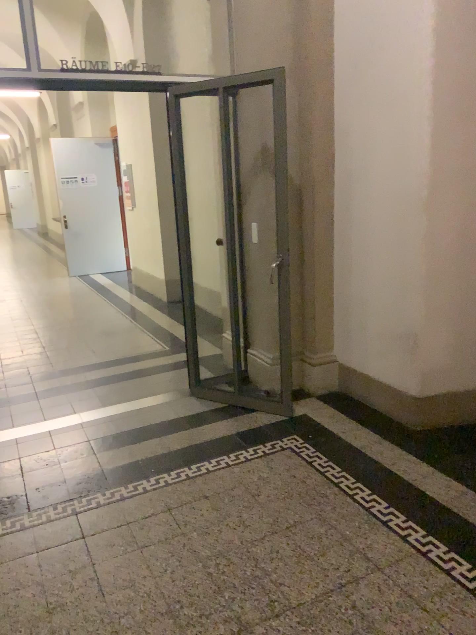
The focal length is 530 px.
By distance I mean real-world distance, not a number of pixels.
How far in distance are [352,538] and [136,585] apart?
0.92 meters

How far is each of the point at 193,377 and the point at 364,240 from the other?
1.59m

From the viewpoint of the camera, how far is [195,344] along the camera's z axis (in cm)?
489

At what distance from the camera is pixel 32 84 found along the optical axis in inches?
123

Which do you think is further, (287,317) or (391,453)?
(287,317)

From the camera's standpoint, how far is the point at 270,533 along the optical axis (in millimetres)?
2328

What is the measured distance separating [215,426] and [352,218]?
162 cm

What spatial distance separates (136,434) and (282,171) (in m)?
1.84

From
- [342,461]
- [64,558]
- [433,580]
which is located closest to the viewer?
[433,580]

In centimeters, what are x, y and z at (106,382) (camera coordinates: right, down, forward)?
(-104, 57, 419)

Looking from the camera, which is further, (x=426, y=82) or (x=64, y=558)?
(x=426, y=82)

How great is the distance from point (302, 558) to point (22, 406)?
7.98 feet

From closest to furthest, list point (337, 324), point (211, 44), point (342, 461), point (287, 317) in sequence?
point (342, 461)
point (287, 317)
point (337, 324)
point (211, 44)

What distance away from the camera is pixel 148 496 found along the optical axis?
2643mm

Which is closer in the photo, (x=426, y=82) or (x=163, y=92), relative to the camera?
(x=426, y=82)

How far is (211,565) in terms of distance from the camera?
7.05ft

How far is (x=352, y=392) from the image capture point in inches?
146

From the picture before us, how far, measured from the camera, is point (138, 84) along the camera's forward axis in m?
3.36

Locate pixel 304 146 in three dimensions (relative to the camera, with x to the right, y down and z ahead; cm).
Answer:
(46, -110, 354)

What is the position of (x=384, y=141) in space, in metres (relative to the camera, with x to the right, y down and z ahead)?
(0.86, -0.99, 3.08)

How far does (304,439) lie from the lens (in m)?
3.16

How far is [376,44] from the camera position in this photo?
3.02 m

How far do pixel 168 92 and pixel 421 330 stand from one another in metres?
2.16
